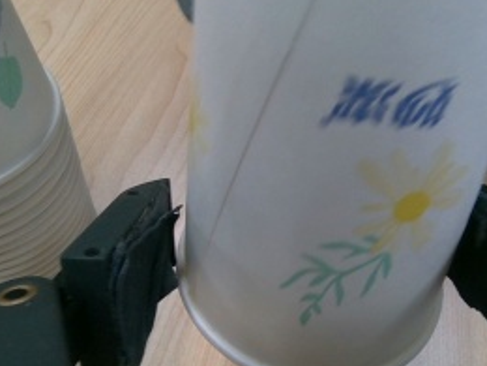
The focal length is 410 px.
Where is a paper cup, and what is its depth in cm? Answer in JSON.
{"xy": [362, 72], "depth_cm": 5.2}
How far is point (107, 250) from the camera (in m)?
0.071
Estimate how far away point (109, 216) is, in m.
0.084
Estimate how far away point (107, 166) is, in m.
0.241
